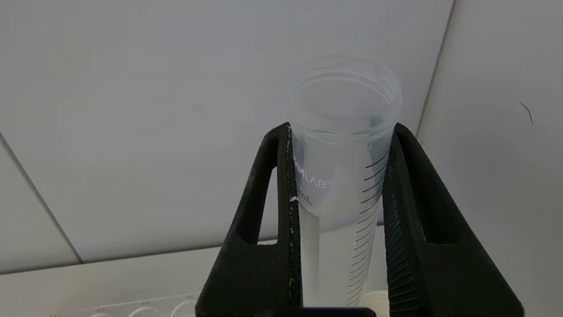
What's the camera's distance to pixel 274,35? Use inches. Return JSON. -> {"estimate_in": 11.7}
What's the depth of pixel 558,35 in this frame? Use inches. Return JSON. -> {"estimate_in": 8.2}
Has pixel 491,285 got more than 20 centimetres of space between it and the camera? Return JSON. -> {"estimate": false}
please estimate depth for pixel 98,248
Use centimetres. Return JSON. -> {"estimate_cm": 43.4}
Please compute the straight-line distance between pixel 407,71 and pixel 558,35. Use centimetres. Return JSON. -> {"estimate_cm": 14.0}
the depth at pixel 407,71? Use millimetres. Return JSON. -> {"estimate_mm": 340}
